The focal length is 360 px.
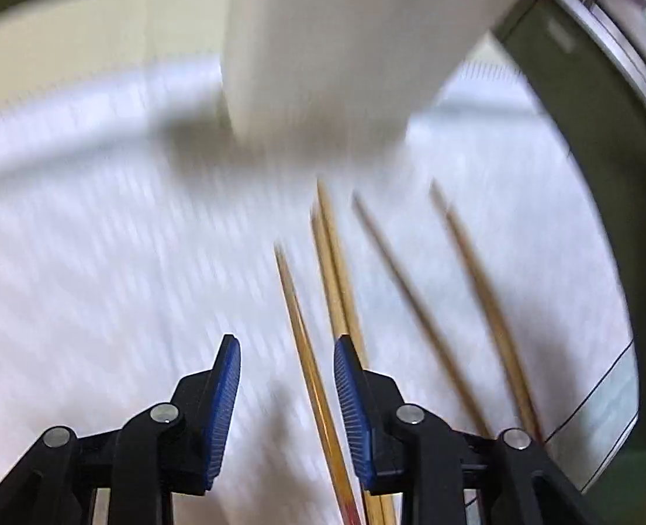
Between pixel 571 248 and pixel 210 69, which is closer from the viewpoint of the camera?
pixel 210 69

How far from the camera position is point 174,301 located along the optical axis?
0.168m

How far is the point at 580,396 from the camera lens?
238 millimetres

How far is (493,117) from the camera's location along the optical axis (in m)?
0.303

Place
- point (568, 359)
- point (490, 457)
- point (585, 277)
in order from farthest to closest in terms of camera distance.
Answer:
point (585, 277)
point (568, 359)
point (490, 457)

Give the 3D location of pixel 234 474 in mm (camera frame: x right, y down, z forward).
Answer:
(-41, 104, 151)

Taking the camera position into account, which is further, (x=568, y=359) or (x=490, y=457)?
(x=568, y=359)

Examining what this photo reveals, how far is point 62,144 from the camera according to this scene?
6.70 inches

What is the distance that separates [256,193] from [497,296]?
17.6 centimetres

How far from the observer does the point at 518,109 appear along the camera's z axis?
32.9 centimetres

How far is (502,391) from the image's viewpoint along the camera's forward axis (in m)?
0.212

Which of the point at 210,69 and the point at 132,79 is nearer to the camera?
the point at 132,79

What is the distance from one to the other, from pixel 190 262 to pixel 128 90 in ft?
0.430

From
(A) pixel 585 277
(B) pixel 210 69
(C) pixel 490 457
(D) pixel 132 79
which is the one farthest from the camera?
(A) pixel 585 277

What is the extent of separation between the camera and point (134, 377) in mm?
150

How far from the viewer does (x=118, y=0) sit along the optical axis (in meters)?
0.220

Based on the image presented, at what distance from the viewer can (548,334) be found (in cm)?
24.2

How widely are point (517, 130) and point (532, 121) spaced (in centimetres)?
5.0

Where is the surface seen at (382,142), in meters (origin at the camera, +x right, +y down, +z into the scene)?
(0.043, -0.083, 0.241)

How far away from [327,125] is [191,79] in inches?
3.91

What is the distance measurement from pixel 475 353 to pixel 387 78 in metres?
0.177

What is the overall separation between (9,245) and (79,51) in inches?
6.41

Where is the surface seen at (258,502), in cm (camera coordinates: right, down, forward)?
(-2.9, 12.0, 14.9)
